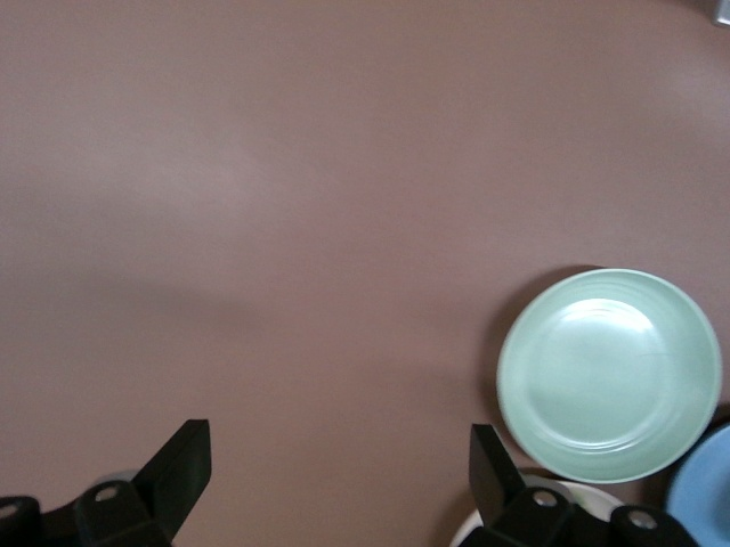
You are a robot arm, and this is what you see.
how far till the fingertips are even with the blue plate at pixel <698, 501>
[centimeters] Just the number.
23.6

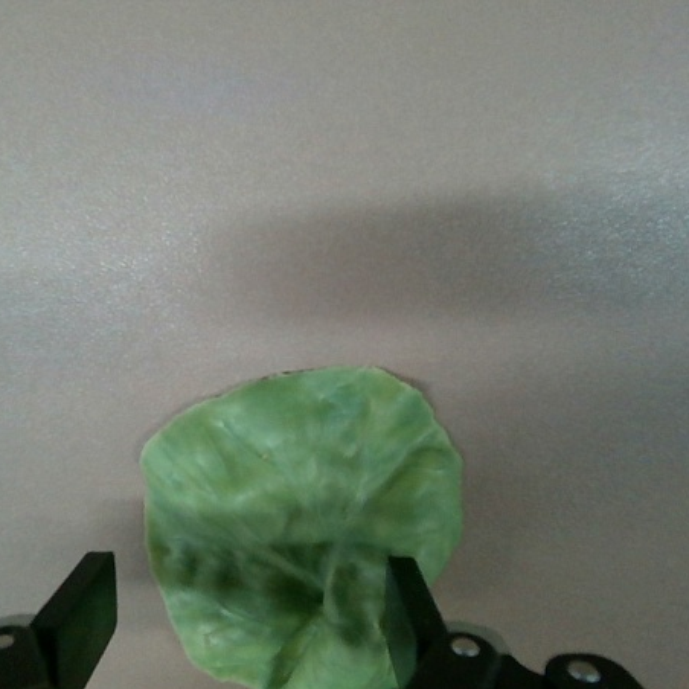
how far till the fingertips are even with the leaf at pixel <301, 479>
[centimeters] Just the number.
0.5

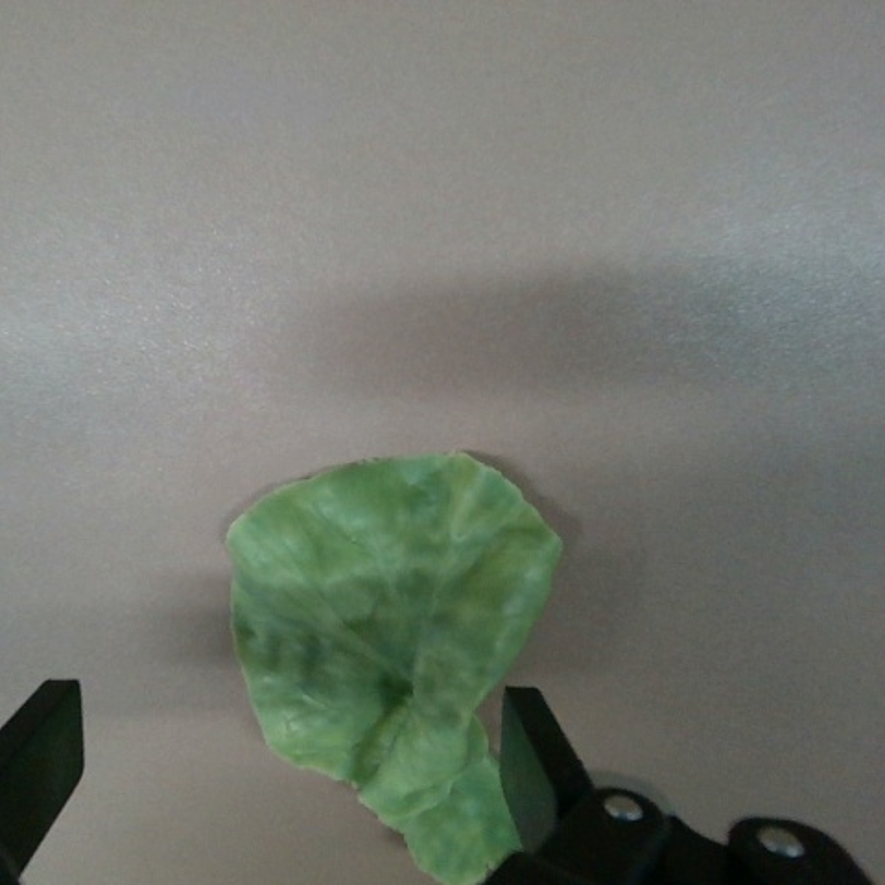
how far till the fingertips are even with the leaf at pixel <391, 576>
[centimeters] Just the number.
4.2

